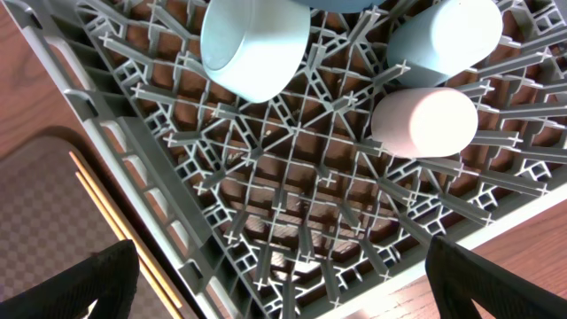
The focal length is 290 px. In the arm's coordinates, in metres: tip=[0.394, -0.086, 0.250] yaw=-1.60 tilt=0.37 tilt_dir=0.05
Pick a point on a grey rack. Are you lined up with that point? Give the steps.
Grey rack: pixel (292, 177)
Spot straight below the gripper: (288, 175)
Offset right in the image ≈ 0.005 m
Offset up in the image ≈ -0.002 m
Image right, in the arm's axes = (cos(yaw), sin(yaw)) = (cos(-1.60), sin(-1.60)) = (-0.029, -1.000)
Image up, in the arm's axes = (-sin(yaw), cos(yaw)) = (1.000, -0.029)
Move = offset right * image right + offset up * image up = 0.005 * (-0.029, -1.000) + (-0.002) * (1.000, -0.029) = (-0.002, -0.005) m
New position = tip + move = (0.394, -0.086) + (-0.002, -0.005) = (0.392, -0.091) m
Distance to move = sqrt((-0.002)^2 + (-0.005)^2) = 0.005 m
Lined up (within 0.02 m)? 0.005 < 0.02, so yes
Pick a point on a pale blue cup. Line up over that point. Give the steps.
Pale blue cup: pixel (443, 35)
Spot straight below the gripper: (288, 175)
Offset right in the image ≈ 0.127 m
Offset up in the image ≈ 0.129 m
Image right, in the arm's axes = (cos(yaw), sin(yaw)) = (cos(-1.60), sin(-1.60)) = (-0.029, -1.000)
Image up, in the arm's axes = (-sin(yaw), cos(yaw)) = (1.000, -0.029)
Move = offset right * image right + offset up * image up = 0.127 * (-0.029, -1.000) + 0.129 * (1.000, -0.029) = (0.125, -0.131) m
New position = tip + move = (0.394, -0.086) + (0.125, -0.131) = (0.519, -0.217) m
Distance to move = sqrt(0.125^2 + (-0.131)^2) = 0.181 m
Lined up already (within 0.02 m)? 0.181 >= 0.02, so no
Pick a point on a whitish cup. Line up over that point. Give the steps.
Whitish cup: pixel (425, 120)
Spot straight below the gripper: (288, 175)
Offset right in the image ≈ 0.115 m
Offset up in the image ≈ 0.060 m
Image right, in the arm's axes = (cos(yaw), sin(yaw)) = (cos(-1.60), sin(-1.60)) = (-0.029, -1.000)
Image up, in the arm's axes = (-sin(yaw), cos(yaw)) = (1.000, -0.029)
Move = offset right * image right + offset up * image up = 0.115 * (-0.029, -1.000) + 0.060 * (1.000, -0.029) = (0.057, -0.117) m
New position = tip + move = (0.394, -0.086) + (0.057, -0.117) = (0.451, -0.203) m
Distance to move = sqrt(0.057^2 + (-0.117)^2) = 0.130 m
Lined up already (within 0.02 m)? 0.130 >= 0.02, so no
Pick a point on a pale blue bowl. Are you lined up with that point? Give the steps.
Pale blue bowl: pixel (252, 44)
Spot straight below the gripper: (288, 175)
Offset right in the image ≈ -0.027 m
Offset up in the image ≈ 0.118 m
Image right, in the arm's axes = (cos(yaw), sin(yaw)) = (cos(-1.60), sin(-1.60)) = (-0.029, -1.000)
Image up, in the arm's axes = (-sin(yaw), cos(yaw)) = (1.000, -0.029)
Move = offset right * image right + offset up * image up = -0.027 * (-0.029, -1.000) + 0.118 * (1.000, -0.029) = (0.119, 0.024) m
New position = tip + move = (0.394, -0.086) + (0.119, 0.024) = (0.513, -0.062) m
Distance to move = sqrt(0.119^2 + 0.024^2) = 0.121 m
Lined up (within 0.02 m)? 0.121 >= 0.02, so no
